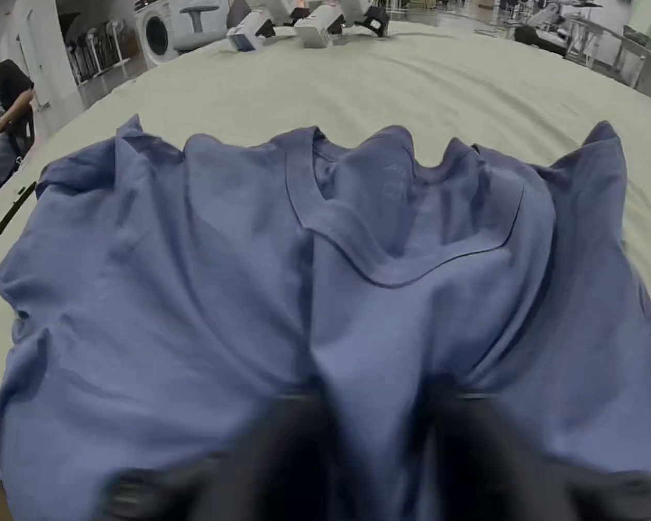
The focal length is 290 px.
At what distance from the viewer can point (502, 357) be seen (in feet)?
0.41

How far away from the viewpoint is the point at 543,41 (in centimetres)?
209.3

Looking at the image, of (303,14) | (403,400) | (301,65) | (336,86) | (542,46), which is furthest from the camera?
(542,46)

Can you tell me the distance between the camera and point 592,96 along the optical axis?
30.9cm

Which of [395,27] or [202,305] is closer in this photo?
[202,305]

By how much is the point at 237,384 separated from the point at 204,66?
0.58 metres

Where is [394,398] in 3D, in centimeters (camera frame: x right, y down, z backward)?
(2.6, 5.6, -10.8)

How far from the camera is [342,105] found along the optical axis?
25.8 centimetres

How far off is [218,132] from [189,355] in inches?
7.97

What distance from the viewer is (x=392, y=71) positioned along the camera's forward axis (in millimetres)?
326

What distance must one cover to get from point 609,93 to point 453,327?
687 millimetres

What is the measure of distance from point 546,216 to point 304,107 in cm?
23.2

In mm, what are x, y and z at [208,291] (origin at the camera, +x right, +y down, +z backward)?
(-65, 17, -155)

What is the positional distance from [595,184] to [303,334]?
20.8cm

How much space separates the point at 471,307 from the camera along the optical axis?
12.8 cm

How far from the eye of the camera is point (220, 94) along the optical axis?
329 mm

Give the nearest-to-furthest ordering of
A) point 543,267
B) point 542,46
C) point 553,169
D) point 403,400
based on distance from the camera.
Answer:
point 403,400 < point 543,267 < point 553,169 < point 542,46

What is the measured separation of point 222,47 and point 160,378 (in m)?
0.76

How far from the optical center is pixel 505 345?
0.405 ft

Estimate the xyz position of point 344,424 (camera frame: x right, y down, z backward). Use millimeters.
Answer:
(5, 65, -105)

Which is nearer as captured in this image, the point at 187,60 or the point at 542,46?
the point at 187,60

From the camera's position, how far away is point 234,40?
0.50 m

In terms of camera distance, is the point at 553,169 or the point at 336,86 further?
the point at 336,86
